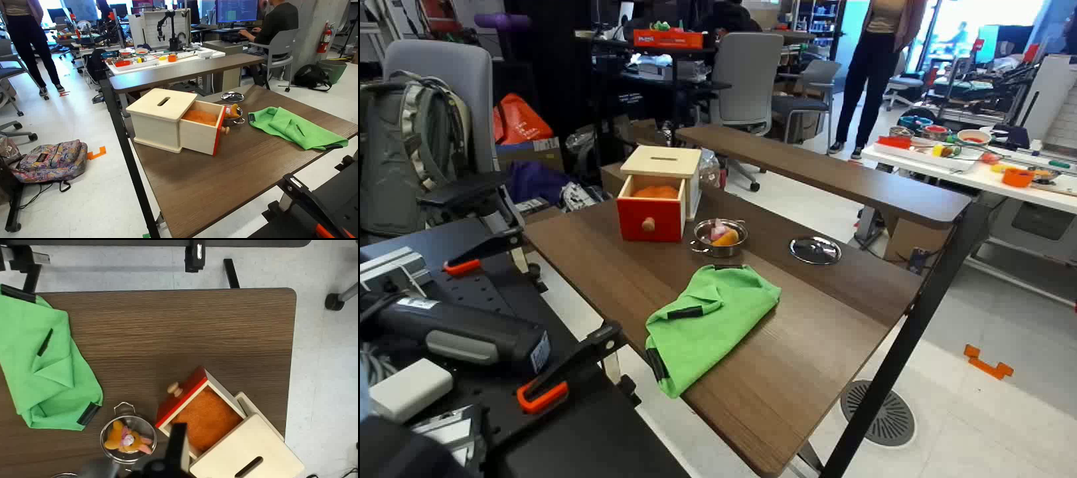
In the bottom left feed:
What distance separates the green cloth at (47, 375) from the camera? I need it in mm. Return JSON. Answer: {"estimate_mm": 518}
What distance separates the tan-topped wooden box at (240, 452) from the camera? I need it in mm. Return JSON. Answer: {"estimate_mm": 526}
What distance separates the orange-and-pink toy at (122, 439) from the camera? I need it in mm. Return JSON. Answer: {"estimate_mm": 559}
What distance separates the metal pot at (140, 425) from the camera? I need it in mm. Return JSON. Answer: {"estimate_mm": 586}
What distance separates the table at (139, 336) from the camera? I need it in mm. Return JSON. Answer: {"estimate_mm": 541}
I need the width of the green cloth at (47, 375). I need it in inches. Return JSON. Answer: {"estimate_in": 4.7}
